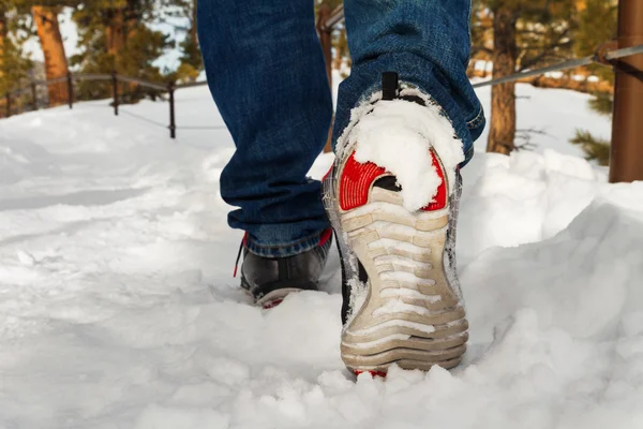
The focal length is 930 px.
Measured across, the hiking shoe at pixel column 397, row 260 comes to 10.4 cm.
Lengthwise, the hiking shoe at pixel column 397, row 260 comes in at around 27.1 cm.
